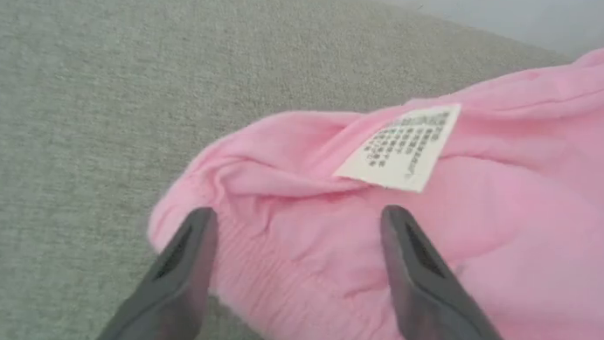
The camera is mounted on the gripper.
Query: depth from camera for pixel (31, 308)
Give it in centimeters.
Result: Approximately 10.6 cm.
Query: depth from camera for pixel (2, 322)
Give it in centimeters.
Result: Approximately 10.3 cm.
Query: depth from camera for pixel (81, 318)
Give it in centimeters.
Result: Approximately 10.8 cm.
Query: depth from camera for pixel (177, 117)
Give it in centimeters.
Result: Approximately 15.3 cm.
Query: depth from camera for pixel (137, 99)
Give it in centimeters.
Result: Approximately 15.3 cm.
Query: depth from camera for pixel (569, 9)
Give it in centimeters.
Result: Approximately 43.1 cm.
